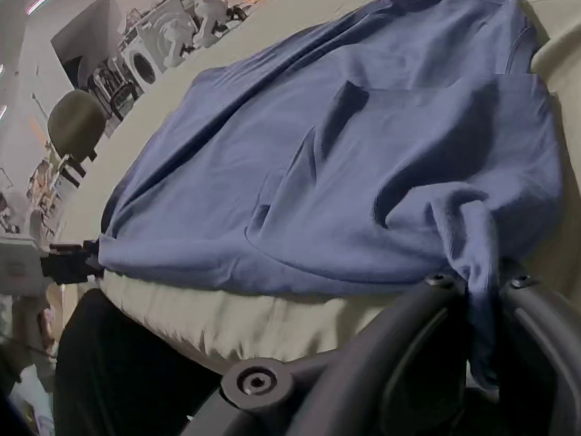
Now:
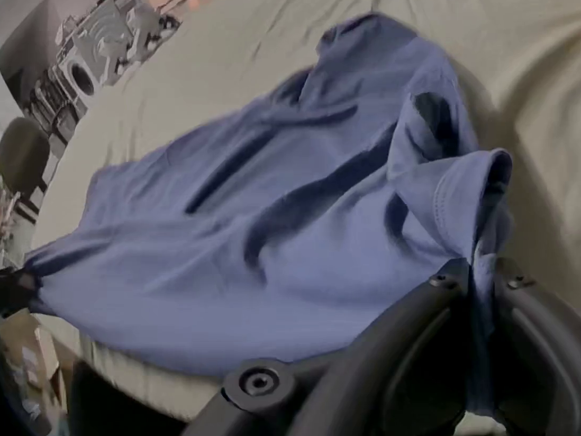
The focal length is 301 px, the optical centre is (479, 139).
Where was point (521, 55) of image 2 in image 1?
[569, 21]
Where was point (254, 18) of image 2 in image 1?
[320, 6]
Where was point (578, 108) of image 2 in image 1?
out of view
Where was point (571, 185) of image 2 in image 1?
out of view
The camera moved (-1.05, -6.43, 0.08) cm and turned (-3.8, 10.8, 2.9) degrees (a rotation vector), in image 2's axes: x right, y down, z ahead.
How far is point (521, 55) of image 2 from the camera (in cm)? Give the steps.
Match in image 1: (569, 21)
Lens distortion: too large to triangulate
Depth ≈ 30.7 cm
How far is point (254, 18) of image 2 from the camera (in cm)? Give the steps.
Match in image 1: (320, 6)
Lens distortion: too large to triangulate
Depth ≈ 46.8 cm
